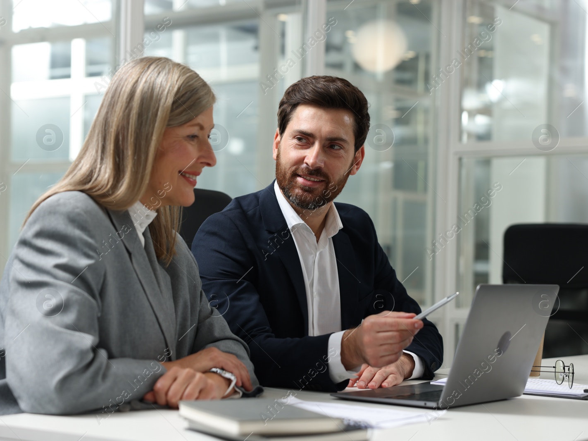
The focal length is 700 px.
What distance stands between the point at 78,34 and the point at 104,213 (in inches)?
72.0

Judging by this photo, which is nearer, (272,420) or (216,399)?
(272,420)

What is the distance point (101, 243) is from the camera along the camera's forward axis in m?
1.27

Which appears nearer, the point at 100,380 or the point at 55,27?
the point at 100,380

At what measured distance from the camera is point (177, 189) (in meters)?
1.45

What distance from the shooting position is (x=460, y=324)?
444cm

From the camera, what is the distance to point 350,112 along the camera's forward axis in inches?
84.2

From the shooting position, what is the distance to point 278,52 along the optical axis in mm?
3874

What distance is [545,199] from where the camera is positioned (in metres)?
4.37

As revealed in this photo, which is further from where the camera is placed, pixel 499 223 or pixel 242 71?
pixel 499 223

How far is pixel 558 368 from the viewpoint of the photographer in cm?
199

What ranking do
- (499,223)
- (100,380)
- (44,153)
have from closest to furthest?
(100,380) → (44,153) → (499,223)

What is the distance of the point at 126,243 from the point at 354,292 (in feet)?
2.92

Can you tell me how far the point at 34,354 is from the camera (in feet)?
3.75

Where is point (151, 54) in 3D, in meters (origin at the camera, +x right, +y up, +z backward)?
(-0.68, 0.79, -3.33)

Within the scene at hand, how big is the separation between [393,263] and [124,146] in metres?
3.35

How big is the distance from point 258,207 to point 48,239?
0.86 metres

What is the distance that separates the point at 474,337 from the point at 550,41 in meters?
3.48

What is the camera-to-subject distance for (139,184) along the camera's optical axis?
4.39ft

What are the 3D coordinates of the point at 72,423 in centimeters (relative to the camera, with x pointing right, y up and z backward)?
(-35, -32, -111)

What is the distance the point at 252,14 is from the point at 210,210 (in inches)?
71.6

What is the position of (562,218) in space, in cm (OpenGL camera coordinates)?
(167, 2, -432)

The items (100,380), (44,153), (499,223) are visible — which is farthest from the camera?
(499,223)
